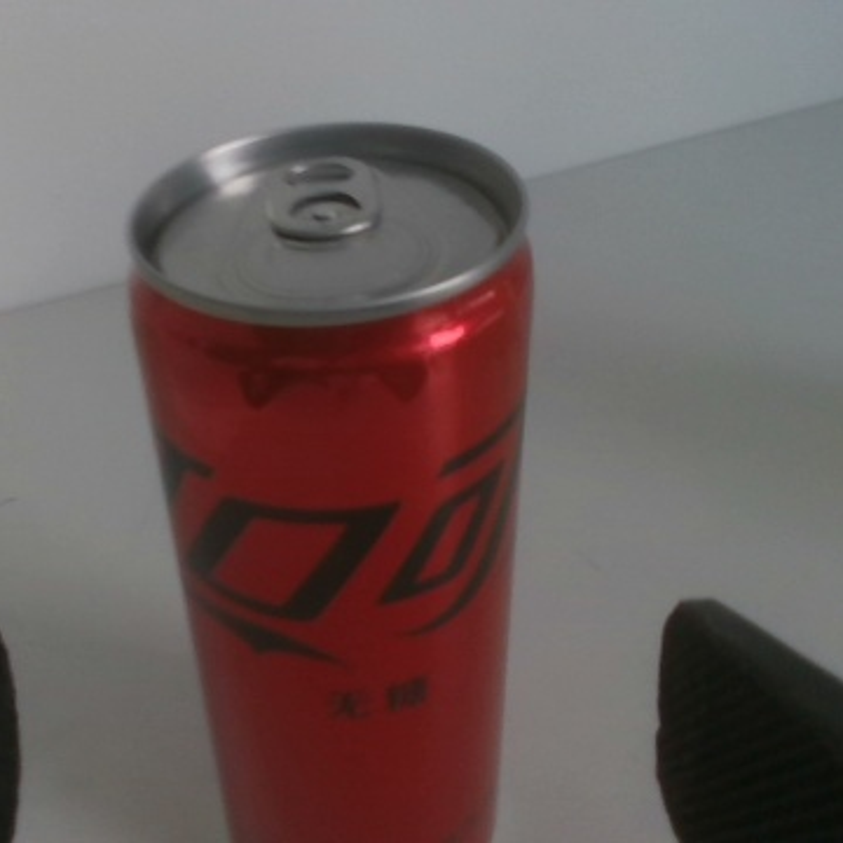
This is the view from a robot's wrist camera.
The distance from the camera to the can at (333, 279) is 6 in.
